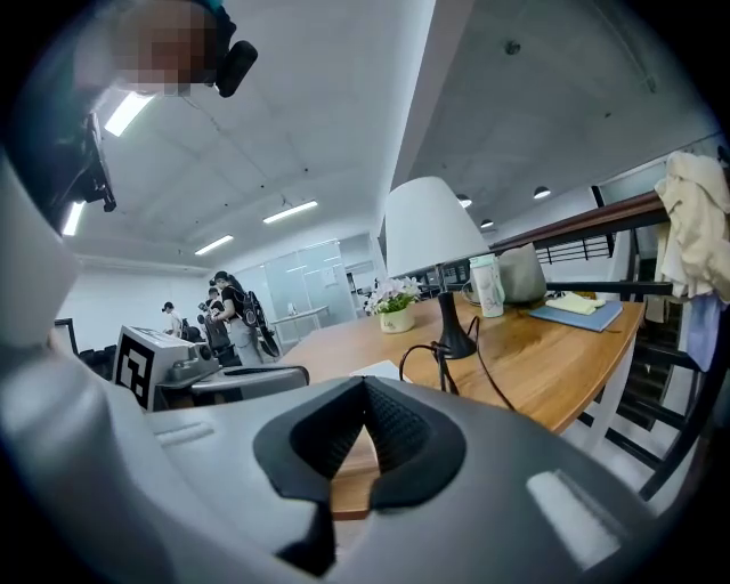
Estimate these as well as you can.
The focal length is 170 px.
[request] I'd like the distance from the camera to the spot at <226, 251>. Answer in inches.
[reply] Seen from the camera, the spot at <226, 251> lies at a depth of 170.2 inches.
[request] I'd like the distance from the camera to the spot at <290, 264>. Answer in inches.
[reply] Seen from the camera, the spot at <290, 264> lies at a depth of 167.8 inches.
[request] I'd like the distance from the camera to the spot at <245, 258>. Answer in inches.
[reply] Seen from the camera, the spot at <245, 258> lies at a depth of 170.4 inches.
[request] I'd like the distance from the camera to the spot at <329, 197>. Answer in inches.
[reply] Seen from the camera, the spot at <329, 197> lies at a depth of 164.3 inches.
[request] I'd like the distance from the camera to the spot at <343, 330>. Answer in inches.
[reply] Seen from the camera, the spot at <343, 330> lies at a depth of 34.9 inches.
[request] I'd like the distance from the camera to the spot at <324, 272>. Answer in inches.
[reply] Seen from the camera, the spot at <324, 272> lies at a depth of 169.2 inches.
